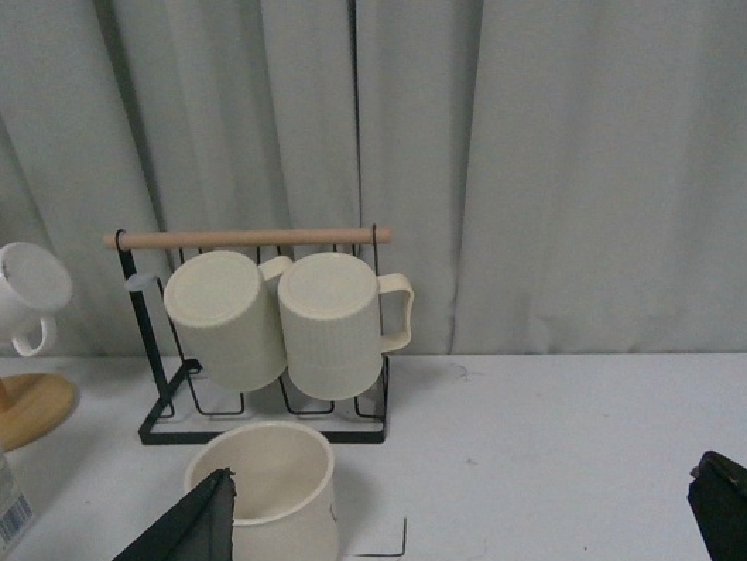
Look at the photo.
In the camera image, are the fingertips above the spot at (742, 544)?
yes
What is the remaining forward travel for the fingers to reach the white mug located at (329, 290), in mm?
around 307 mm
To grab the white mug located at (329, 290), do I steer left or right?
left
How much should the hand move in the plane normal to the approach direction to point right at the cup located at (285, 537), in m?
left 0.073 m; down 0.195 m
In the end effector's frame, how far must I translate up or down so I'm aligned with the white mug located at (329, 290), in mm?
down 104 mm
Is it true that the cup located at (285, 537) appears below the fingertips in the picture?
yes
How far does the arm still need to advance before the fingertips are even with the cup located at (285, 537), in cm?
around 15.5 cm
